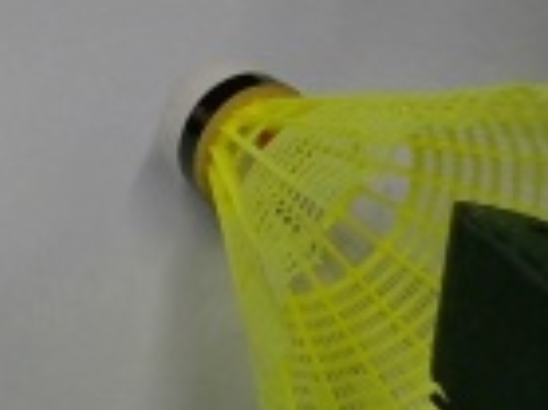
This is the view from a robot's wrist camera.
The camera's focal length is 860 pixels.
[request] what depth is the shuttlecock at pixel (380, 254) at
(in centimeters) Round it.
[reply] The depth is 16 cm.
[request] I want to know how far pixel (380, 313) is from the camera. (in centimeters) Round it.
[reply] Its depth is about 16 cm.
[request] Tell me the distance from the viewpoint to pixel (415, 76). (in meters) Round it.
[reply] Roughly 0.20 m.
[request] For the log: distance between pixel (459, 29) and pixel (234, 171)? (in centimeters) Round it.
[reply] roughly 9 cm
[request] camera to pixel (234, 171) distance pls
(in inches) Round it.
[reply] It's about 6 in away.
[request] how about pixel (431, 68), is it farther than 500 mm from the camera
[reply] nope
